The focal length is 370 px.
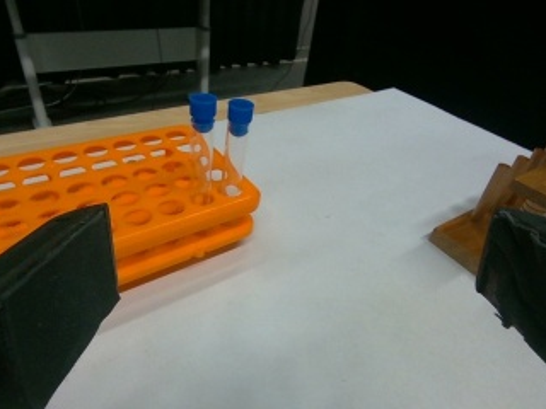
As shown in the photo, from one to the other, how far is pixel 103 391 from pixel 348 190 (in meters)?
0.272

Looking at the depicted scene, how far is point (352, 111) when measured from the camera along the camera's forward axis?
1.772 ft

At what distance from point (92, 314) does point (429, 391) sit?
0.210 meters

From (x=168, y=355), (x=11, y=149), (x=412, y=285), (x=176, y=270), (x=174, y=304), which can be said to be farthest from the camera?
(x=11, y=149)

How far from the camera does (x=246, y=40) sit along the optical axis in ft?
7.824

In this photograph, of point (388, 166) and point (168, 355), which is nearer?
point (168, 355)

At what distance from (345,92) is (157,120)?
1.120ft

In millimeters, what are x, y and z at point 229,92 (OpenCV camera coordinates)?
(-256, -652, 2155)

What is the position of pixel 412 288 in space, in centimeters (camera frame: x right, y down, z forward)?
(10.4, 6.3, 28.1)

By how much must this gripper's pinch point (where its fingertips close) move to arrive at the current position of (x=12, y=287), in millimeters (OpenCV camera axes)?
(-46, 5, -58)

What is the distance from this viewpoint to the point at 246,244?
0.295 metres

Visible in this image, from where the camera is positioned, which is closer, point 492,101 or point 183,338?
point 183,338

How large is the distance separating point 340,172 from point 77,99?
6.077 ft

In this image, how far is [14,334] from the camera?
56 mm

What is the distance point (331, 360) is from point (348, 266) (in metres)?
0.083

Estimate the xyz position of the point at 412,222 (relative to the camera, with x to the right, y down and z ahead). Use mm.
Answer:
(128, 17, 346)

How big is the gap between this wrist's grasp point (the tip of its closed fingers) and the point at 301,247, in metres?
0.189

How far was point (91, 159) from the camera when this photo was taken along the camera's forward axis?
27.5 centimetres

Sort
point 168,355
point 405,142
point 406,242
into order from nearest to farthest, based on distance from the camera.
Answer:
point 168,355 < point 406,242 < point 405,142

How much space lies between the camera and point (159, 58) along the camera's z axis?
173.9 centimetres

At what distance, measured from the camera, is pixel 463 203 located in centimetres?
38.4

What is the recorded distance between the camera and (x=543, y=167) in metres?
0.278

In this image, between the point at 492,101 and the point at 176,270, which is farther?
the point at 492,101

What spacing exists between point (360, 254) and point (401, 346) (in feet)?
0.270

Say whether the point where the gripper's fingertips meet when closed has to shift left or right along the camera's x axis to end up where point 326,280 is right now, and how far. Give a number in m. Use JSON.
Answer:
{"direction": "right", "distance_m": 0.034}

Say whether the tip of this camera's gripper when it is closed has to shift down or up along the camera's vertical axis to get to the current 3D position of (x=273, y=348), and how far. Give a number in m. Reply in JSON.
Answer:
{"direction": "down", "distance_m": 0.080}

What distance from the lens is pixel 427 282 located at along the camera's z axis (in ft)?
0.946
